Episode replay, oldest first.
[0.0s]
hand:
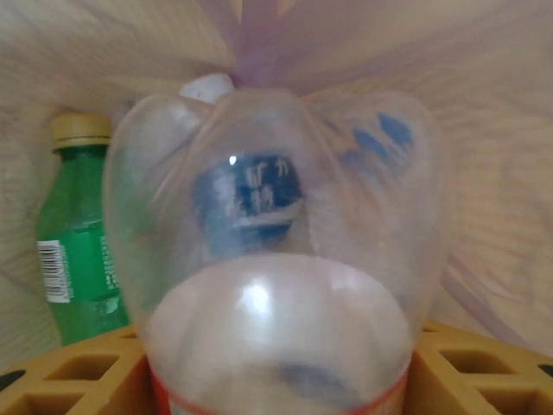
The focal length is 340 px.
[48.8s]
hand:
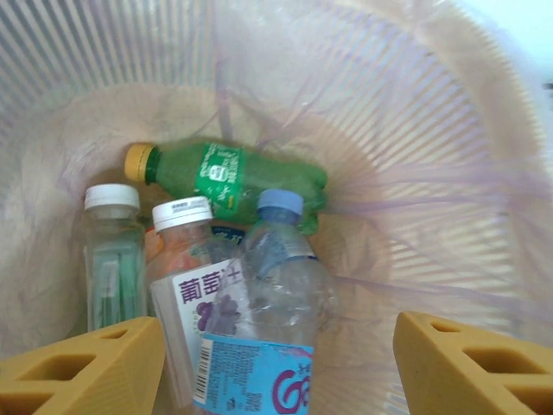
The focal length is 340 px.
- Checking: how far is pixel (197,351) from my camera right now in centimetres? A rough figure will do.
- 21cm.
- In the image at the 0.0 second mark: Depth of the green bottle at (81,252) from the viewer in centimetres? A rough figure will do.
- 17cm.
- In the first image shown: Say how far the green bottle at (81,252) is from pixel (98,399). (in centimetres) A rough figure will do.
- 13cm.
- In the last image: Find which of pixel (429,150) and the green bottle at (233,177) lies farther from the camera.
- The green bottle at (233,177).
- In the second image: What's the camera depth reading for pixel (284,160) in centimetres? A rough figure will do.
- 28cm.
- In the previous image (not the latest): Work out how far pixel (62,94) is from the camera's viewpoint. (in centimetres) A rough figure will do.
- 17cm.
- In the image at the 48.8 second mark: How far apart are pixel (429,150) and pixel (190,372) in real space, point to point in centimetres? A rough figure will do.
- 19cm.
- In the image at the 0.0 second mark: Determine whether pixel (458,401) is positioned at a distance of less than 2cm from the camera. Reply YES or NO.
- NO.
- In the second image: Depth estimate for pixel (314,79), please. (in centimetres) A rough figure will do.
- 20cm.
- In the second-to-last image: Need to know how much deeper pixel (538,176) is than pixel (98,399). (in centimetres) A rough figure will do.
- 4cm.
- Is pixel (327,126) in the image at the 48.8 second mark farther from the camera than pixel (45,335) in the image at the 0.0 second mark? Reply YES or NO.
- YES.
